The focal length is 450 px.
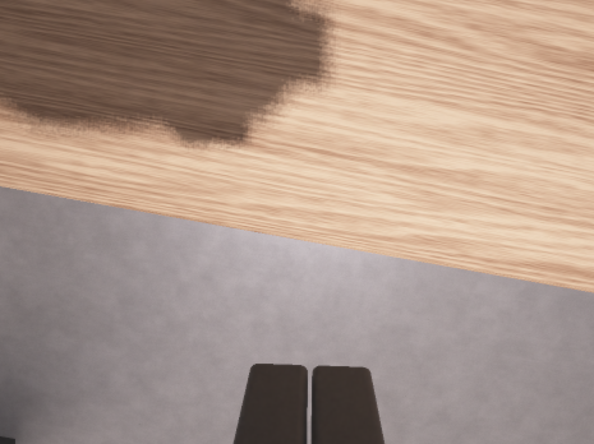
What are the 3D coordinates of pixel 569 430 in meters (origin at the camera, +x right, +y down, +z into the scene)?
(0.745, 0.572, 1.257)

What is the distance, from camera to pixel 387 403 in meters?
1.235

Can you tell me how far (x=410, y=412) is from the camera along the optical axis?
1.243 m

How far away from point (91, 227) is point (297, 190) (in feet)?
3.237

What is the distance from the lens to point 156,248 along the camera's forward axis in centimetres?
111.0

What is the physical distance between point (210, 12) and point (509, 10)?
0.488ft

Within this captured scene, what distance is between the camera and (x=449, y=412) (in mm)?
1242

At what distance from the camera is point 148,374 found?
121.1cm

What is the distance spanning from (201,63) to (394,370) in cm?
112.8

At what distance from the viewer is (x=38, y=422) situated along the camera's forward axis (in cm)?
125.7

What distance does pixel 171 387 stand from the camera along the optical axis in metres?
1.222

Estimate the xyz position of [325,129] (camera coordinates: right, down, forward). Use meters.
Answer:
(0.015, -0.050, 0.240)

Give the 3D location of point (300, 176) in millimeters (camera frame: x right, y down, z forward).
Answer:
(2, -25, 248)

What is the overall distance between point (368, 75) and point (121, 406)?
1278 millimetres

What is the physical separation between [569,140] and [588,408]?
1.304m

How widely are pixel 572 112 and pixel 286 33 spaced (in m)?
0.155

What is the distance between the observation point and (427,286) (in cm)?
113.8

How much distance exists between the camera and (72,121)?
23.9 cm
